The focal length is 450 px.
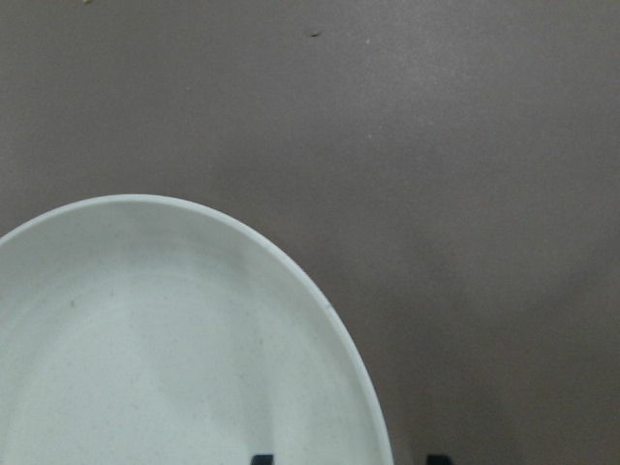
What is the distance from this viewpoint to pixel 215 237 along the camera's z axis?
17.1cm

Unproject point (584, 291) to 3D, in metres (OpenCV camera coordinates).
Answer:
(0.093, 0.020, 0.151)

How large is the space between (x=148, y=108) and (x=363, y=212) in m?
0.111

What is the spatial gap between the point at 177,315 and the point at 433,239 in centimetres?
10.4

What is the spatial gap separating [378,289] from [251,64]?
11.3 centimetres

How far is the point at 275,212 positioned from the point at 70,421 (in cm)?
12.0

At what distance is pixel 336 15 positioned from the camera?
19.4cm

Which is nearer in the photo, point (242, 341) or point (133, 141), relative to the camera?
point (242, 341)

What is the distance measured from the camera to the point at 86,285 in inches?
7.37

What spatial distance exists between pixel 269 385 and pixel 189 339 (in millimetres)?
37

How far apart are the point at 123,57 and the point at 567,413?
234 mm

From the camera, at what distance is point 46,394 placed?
18.6cm

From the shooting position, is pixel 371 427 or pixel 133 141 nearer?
pixel 371 427

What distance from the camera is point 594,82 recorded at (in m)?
0.165

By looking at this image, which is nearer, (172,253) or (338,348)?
(338,348)

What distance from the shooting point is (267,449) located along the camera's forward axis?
16.2cm

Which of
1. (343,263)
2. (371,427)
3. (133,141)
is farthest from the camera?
(133,141)

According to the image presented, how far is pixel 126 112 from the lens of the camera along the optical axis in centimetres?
20.7

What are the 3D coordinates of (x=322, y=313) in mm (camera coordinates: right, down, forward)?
(4, 29, 155)

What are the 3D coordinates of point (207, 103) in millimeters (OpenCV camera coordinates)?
(-46, -57, 199)

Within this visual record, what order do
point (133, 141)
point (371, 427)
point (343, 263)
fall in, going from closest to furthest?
point (371, 427) → point (343, 263) → point (133, 141)

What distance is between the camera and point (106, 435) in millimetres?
177

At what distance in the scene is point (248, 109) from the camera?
19.4 centimetres
